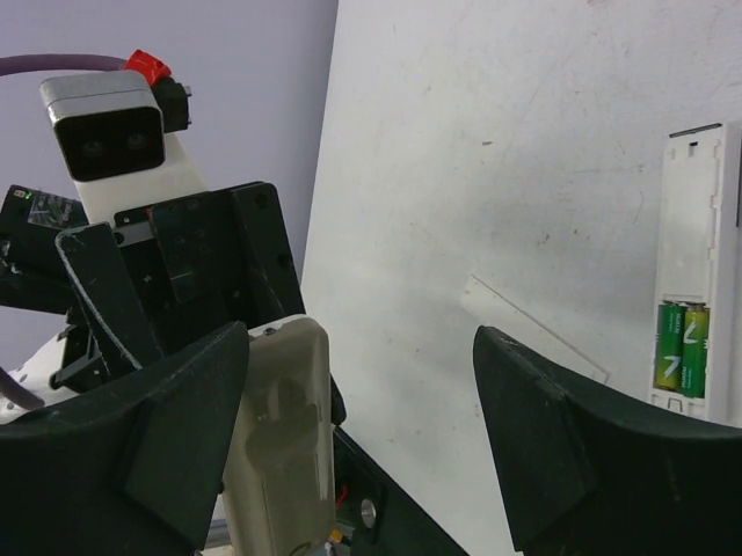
In the image, the thin flat strip @ [533, 328] is, relative to the remote control @ [692, 207], on the left.
The answer for where the remote control @ [692, 207] is vertically in the image relative to the thin flat strip @ [533, 328] is up.
Along the camera's depth axis, the thin flat strip @ [533, 328] relative to the remote control @ [692, 207] is farther.
